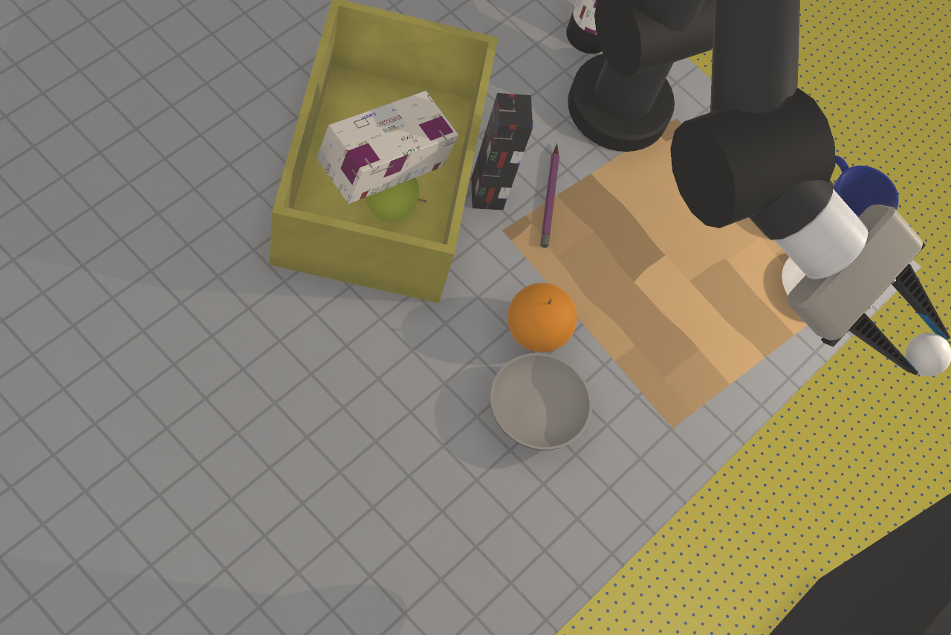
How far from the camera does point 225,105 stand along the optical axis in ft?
5.274

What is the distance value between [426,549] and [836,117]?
176.5 centimetres

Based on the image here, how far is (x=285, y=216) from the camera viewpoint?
1.420 m

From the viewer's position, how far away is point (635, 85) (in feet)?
5.223

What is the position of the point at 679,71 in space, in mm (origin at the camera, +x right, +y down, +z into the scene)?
(268, -323, 1744)

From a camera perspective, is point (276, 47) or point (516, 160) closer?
point (516, 160)

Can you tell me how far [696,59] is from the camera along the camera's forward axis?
2828 mm

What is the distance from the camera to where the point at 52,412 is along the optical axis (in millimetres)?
1407

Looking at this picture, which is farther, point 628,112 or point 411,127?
point 628,112

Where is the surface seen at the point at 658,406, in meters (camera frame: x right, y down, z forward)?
(0.211, 0.102, 1.527)

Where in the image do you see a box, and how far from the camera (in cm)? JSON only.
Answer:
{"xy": [501, 150], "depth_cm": 148.7}

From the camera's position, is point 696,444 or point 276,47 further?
point 276,47

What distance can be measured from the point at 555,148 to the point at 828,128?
517 mm

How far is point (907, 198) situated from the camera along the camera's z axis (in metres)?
2.760

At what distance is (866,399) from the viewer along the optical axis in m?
2.537

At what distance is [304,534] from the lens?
1.395 meters

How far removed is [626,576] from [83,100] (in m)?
1.250

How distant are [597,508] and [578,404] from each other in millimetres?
119
